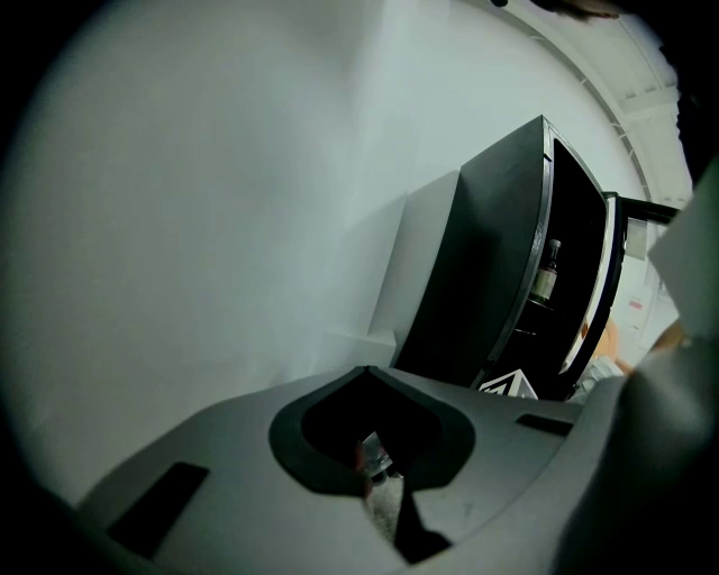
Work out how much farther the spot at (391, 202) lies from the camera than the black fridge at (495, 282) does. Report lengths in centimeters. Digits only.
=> 17.1
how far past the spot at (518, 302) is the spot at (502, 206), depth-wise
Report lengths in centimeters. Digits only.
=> 5.7
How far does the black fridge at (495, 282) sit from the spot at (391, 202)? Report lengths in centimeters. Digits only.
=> 33.9
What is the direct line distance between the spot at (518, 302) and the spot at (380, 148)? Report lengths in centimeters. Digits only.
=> 51.5
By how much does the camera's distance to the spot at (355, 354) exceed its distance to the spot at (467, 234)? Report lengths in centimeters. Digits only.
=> 13.7
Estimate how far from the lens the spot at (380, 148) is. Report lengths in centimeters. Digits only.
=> 41.6
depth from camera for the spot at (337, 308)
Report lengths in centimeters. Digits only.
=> 52.4
